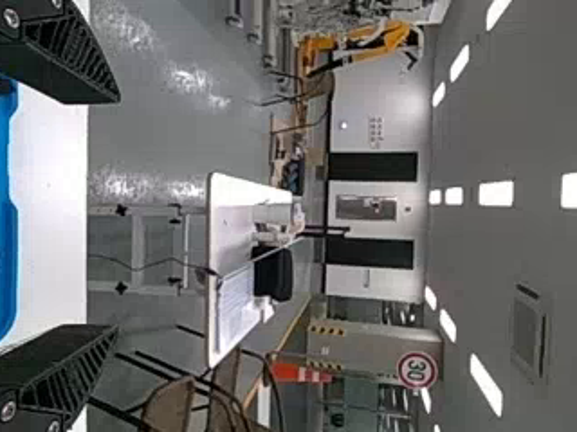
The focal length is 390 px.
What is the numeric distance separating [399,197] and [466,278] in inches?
123.94

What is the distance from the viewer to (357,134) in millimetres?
8825

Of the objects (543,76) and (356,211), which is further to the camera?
(356,211)

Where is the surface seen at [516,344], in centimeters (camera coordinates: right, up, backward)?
(230.0, -130.7, -408.9)

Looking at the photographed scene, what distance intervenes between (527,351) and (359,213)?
5.706 metres

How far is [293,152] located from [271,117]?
2.930 feet

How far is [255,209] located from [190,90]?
1401 millimetres

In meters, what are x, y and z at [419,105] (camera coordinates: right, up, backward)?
(2.770, 2.372, -8.487)

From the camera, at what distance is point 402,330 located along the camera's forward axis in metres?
8.326

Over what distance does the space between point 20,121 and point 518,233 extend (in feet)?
15.718

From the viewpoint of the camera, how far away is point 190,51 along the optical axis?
255.2cm

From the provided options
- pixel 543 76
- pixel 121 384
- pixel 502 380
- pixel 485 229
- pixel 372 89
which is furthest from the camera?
pixel 372 89

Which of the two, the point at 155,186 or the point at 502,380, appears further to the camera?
the point at 502,380

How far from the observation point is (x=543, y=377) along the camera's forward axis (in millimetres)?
3560

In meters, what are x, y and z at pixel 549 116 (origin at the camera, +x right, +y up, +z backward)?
(2.406, 0.931, -3.751)

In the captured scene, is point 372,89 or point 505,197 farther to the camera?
point 372,89

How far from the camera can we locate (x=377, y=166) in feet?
29.285

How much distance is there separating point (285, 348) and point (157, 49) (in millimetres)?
5387

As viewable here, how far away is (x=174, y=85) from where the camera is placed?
2.353 metres

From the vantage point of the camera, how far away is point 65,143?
487 millimetres

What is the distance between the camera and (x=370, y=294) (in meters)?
9.725

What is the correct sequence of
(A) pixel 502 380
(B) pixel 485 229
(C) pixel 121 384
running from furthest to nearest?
(B) pixel 485 229, (A) pixel 502 380, (C) pixel 121 384

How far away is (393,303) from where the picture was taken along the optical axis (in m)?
9.721
